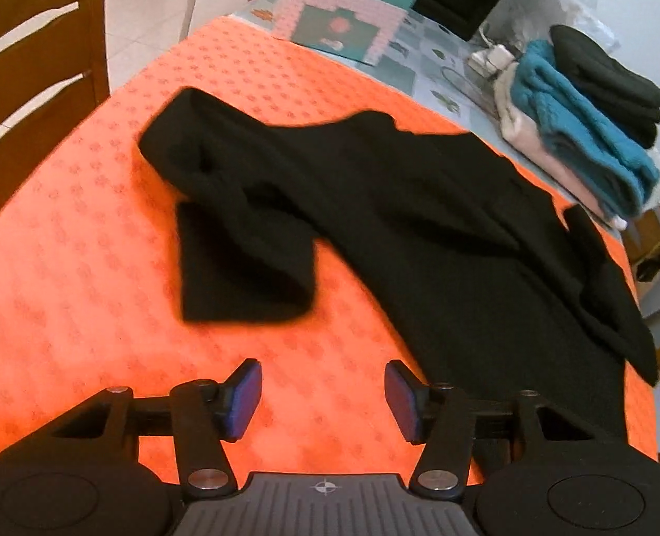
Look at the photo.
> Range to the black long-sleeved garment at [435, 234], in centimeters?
34.3cm.
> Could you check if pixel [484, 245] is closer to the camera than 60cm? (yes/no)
Yes.
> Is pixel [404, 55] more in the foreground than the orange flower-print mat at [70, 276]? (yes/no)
No.
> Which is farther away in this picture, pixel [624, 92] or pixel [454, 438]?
Pixel [624, 92].
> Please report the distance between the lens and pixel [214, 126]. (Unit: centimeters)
28.1cm.
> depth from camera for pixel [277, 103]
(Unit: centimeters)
39.0cm.
